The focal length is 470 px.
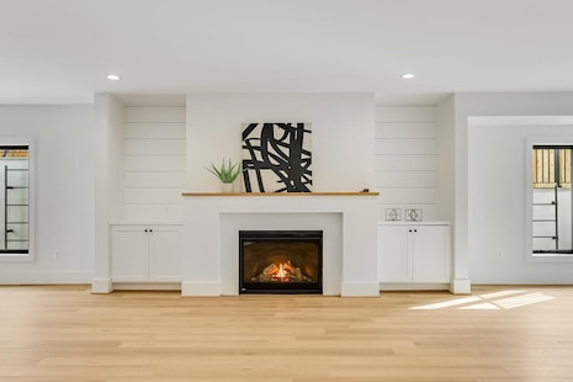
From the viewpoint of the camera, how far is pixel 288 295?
5.70 metres

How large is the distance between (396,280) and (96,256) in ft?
12.4

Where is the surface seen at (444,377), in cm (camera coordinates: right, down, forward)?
(96, 114, 286)

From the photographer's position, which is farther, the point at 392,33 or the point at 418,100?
the point at 418,100

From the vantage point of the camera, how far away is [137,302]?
5269 mm

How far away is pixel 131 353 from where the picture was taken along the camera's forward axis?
11.0 ft

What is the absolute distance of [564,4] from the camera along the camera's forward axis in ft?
11.0

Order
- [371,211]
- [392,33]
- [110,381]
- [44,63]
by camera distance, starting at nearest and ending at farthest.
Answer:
[110,381]
[392,33]
[44,63]
[371,211]

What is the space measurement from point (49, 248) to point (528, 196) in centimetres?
674

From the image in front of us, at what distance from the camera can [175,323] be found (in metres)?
4.27

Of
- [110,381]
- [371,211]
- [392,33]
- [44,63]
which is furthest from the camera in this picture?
[371,211]

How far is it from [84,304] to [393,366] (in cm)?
356

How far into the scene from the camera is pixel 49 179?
21.8 feet

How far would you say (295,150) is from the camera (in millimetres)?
6027

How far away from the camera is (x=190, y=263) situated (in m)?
5.72

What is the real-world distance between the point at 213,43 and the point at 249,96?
1.90 m

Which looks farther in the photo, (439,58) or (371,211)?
(371,211)

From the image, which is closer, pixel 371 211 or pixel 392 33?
pixel 392 33

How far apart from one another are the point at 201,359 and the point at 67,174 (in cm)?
448

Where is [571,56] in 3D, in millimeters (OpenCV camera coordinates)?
(2671, -1264, 4529)

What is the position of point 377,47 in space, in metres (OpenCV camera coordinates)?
(0.81, -1.28, 4.29)

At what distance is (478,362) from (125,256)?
439 centimetres

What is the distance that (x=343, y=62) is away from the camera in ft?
15.5
